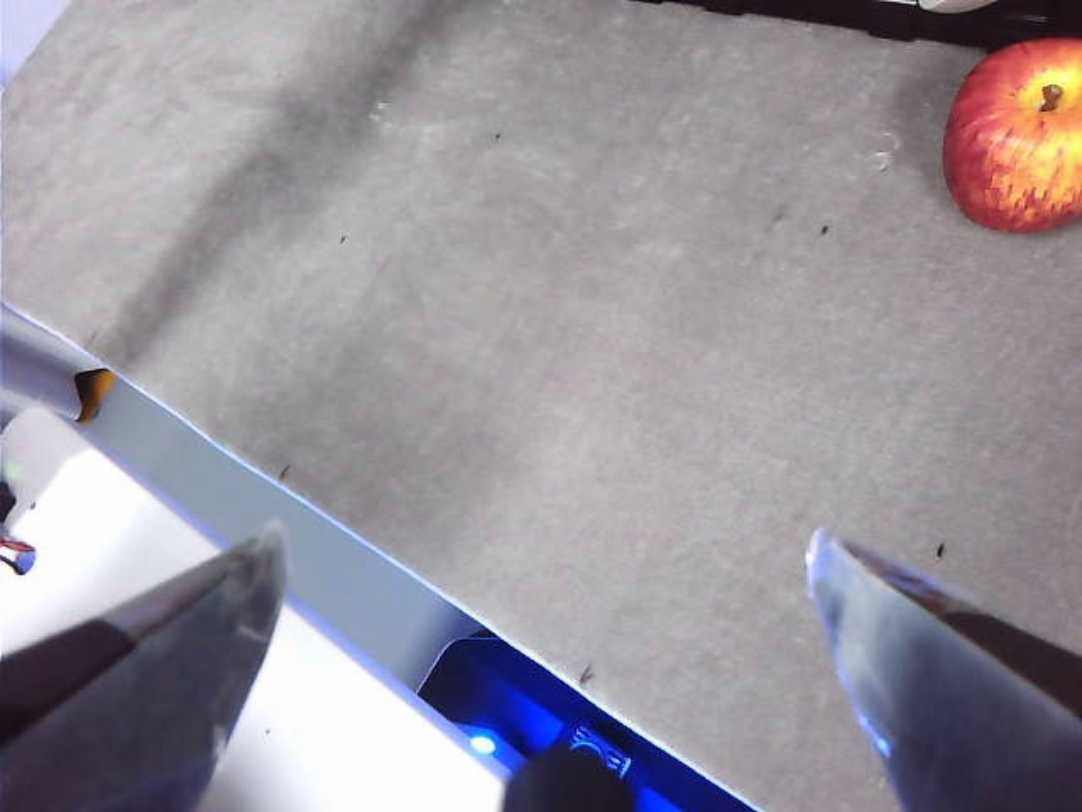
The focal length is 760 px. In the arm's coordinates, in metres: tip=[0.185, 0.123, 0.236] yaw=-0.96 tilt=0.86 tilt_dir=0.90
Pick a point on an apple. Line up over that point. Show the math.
Apple: at (1015, 131)
Where the gripper would land: (713, 680)
Offset right in the picture ~ 0.145 m
Offset up in the picture ~ 0.198 m
Picture right, in the arm's axes = (cos(yaw), sin(yaw)) = (cos(-0.96), sin(-0.96)) = (0.574, -0.819)
Picture up, in the arm's axes = (-sin(yaw), cos(yaw)) = (0.819, 0.574)
Move = offset right * picture right + offset up * picture up = 0.145 * (0.574, -0.819) + 0.198 * (0.819, 0.574) = (0.245, -0.005) m
Target = tip + move = (0.185, 0.123) + (0.245, -0.005) = (0.430, 0.118) m
Distance to move = sqrt(0.245**2 + (-0.005)**2) = 0.245 m
Lined up to begin with (within 0.02 m)? 0.245 >= 0.02, so no
